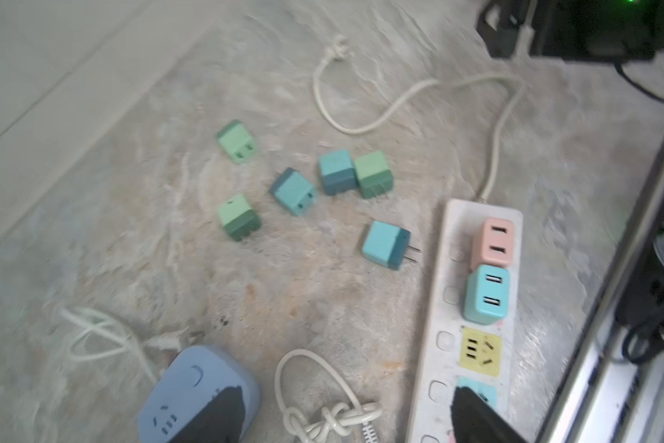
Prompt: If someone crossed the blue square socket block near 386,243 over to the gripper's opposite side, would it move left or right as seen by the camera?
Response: Left

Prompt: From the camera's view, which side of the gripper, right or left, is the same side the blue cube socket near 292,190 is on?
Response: Left

